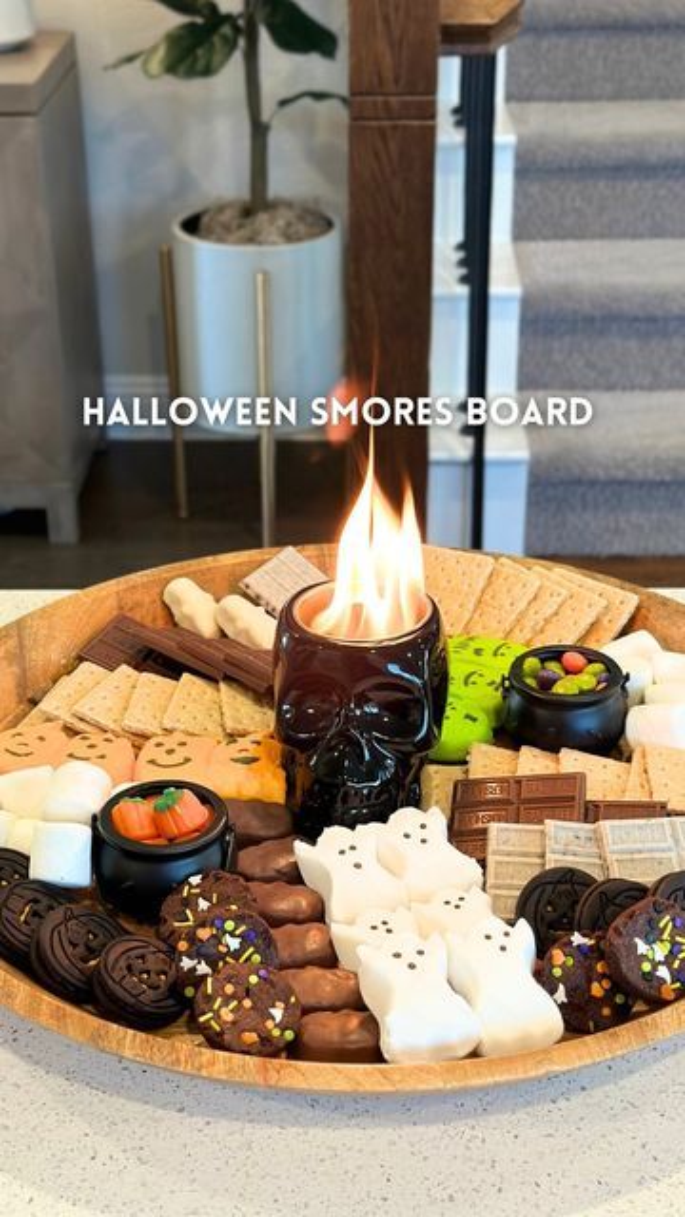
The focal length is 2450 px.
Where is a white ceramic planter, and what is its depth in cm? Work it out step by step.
Position in the image: (236, 316)
Edges: (176, 295), (343, 335)
Size in pixels = sqrt((343 - 176)^2 + (335 - 295)^2) = 172 px
Physical size ≈ 23.8 cm
Distance = focal length * physical size / size in pixels = 2450 * 23.8 / 172 = 339.0 cm
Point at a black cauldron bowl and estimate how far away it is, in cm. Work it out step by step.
Position in the image: (156, 862)
Edges: (96, 883), (227, 818)
Size in pixels = sqrt((227 - 96)^2 + (883 - 818)^2) = 146 px
Physical size ≈ 7.9 cm
Distance = focal length * physical size / size in pixels = 2450 * 7.9 / 146 = 132.6 cm
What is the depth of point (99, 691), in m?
1.551
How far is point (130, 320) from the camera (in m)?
3.782
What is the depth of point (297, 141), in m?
3.626
